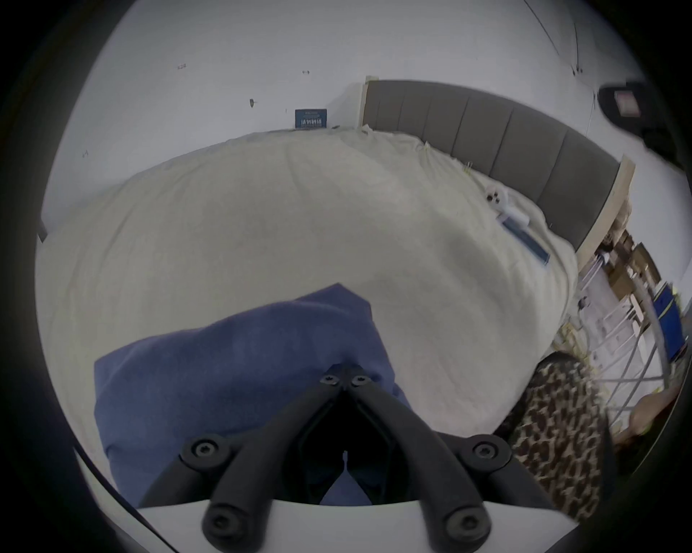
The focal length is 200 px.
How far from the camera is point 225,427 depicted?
93mm

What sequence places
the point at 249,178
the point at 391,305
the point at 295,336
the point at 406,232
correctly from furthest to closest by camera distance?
1. the point at 249,178
2. the point at 406,232
3. the point at 391,305
4. the point at 295,336

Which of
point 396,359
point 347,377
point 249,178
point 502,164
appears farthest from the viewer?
point 502,164

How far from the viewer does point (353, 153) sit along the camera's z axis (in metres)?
0.47

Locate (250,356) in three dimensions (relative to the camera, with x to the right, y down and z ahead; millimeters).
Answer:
(-63, 52, 118)

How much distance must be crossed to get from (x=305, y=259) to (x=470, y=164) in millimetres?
590

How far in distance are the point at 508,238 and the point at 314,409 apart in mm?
421

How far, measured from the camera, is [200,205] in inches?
10.86

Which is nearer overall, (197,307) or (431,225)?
(197,307)

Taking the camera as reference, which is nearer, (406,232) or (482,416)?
(482,416)

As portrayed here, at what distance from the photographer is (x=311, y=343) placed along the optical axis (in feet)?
0.40

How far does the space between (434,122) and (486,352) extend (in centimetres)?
74.9

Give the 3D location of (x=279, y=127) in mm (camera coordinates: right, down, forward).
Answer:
(-346, -773, 838)

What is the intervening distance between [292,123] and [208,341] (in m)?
1.14

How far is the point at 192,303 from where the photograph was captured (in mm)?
165

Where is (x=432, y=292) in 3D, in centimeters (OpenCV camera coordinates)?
(9.4, 1.7, 21.1)

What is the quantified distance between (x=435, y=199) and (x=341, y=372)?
0.37 m

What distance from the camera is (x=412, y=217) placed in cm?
30.2

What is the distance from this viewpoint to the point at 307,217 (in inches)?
10.70

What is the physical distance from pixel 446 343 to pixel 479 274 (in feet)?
0.41

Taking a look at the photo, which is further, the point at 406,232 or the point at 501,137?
the point at 501,137

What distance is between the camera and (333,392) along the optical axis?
8.0 centimetres

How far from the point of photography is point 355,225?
0.888ft
